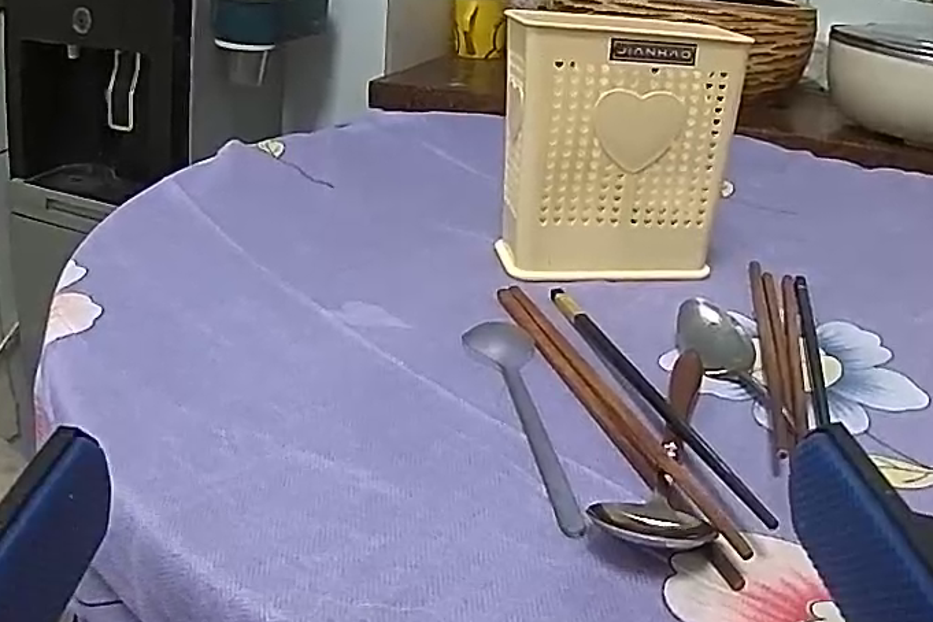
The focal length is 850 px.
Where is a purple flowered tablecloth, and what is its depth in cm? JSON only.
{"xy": [307, 480], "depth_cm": 30.5}
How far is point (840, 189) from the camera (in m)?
0.71
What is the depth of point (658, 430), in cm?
34.4
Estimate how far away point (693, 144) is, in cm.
49.1
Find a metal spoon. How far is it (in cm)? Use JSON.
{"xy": [652, 521], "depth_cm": 26.5}
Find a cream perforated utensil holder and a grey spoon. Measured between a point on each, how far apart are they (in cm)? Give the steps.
Cream perforated utensil holder: at (626, 165), depth ≈ 48.9 cm
Grey spoon: at (526, 417), depth ≈ 35.7 cm
Offset in the image plane ≈ 13.4 cm
Depth offset = 48.9 - 35.7 = 13.2 cm
Straight-line distance = sqrt(offset in the image plane^2 + depth offset^2) = sqrt(13.4^2 + 13.2^2) = 18.8 cm
